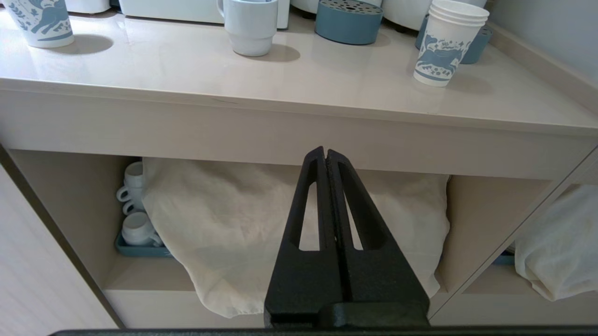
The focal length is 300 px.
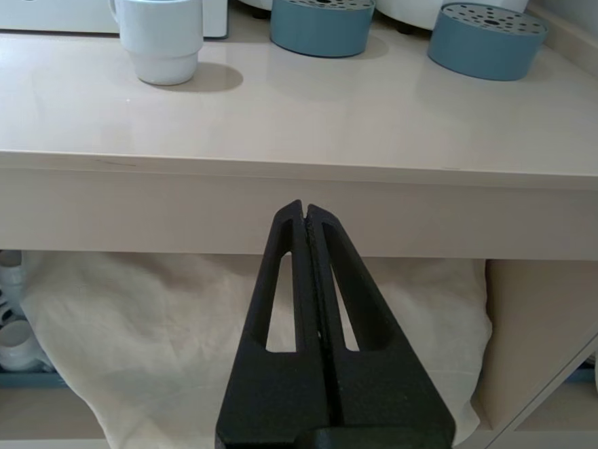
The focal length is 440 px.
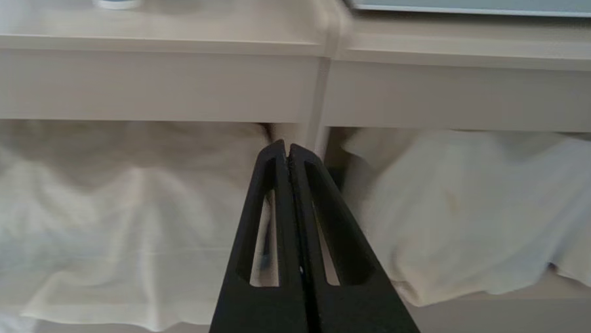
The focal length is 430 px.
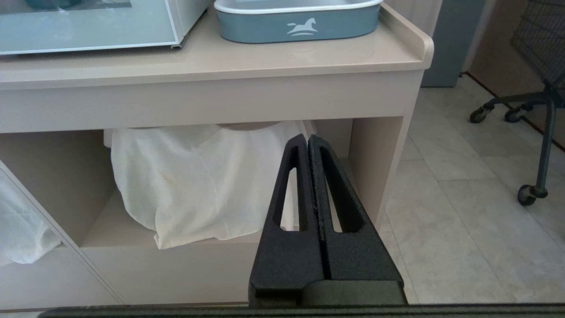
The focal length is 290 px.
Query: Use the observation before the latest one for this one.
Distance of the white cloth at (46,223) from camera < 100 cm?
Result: Yes.
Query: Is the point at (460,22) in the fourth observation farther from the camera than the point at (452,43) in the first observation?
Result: Yes.
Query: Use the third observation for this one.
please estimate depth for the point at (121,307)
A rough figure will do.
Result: Around 71 cm.
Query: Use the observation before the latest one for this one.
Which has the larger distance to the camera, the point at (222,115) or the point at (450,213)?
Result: The point at (450,213).
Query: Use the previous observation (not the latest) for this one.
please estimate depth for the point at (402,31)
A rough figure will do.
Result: Around 52 cm.
